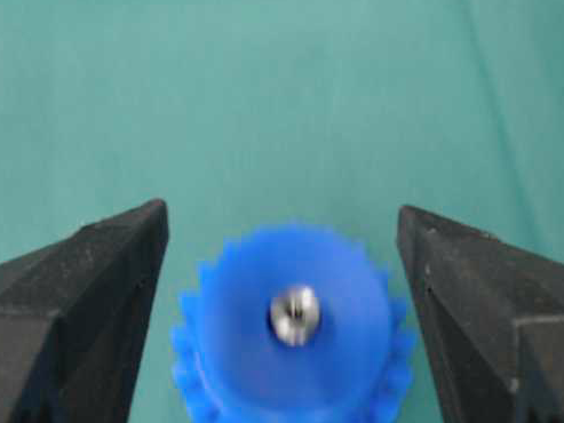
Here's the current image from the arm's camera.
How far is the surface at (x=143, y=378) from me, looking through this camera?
21.9 cm

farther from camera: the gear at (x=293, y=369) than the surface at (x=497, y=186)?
no

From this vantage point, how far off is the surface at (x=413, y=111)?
26.1 cm

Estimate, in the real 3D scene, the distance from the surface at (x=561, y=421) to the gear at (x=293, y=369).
9.9 cm

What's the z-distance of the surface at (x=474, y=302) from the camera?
11.6 cm

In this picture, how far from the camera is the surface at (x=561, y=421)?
8.3 cm

